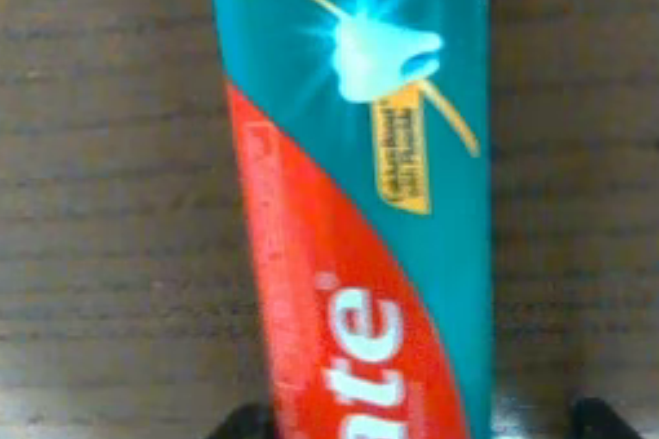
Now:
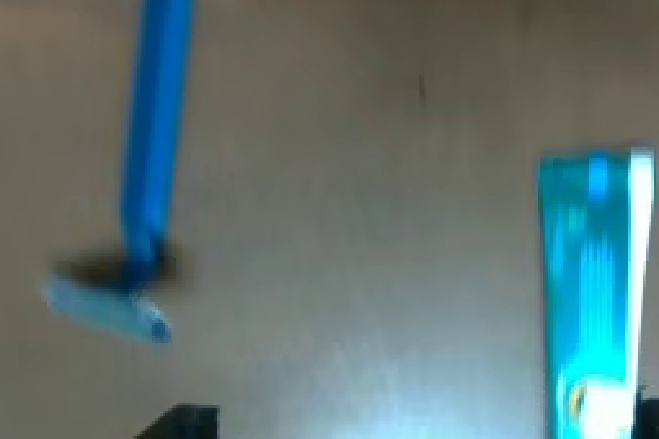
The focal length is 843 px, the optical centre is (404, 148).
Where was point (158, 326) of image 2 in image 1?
out of view
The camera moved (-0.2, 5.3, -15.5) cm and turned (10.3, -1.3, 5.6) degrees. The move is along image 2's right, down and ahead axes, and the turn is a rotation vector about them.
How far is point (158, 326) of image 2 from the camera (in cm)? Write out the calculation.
In image 1: out of view, so can't triangulate
Estimated depth ≈ 24.7 cm
